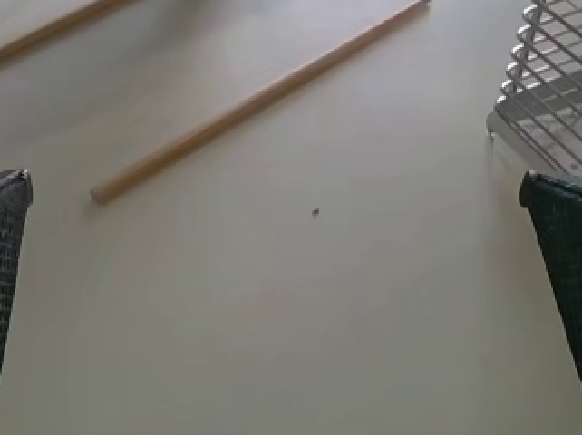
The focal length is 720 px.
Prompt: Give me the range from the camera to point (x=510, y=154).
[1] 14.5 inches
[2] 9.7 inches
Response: 1

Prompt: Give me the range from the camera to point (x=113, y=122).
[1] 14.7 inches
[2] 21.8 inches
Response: 1

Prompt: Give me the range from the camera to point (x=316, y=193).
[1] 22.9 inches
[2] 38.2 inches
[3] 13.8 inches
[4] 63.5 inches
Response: 3

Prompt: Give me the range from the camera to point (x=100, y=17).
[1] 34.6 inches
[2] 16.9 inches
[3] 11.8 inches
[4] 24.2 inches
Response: 2

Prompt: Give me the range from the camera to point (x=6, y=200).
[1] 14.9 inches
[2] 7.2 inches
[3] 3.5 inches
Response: 3

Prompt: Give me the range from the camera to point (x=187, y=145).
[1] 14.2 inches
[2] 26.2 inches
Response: 1

